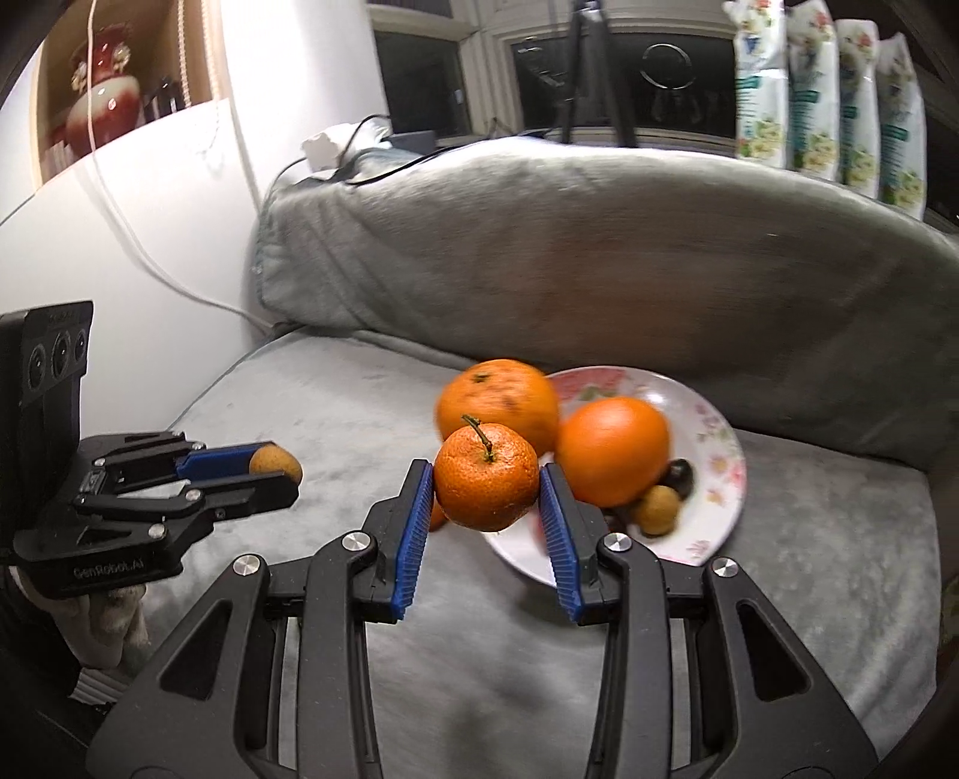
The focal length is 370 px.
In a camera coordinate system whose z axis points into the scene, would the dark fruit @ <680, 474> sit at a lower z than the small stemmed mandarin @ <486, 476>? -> no
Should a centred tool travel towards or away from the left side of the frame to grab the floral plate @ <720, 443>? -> away from
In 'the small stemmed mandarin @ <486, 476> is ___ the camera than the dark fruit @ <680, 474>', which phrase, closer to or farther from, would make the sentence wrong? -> farther from
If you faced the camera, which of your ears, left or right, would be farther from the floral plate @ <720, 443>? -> right
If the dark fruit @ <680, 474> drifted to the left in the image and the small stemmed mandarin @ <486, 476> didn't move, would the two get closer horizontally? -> yes
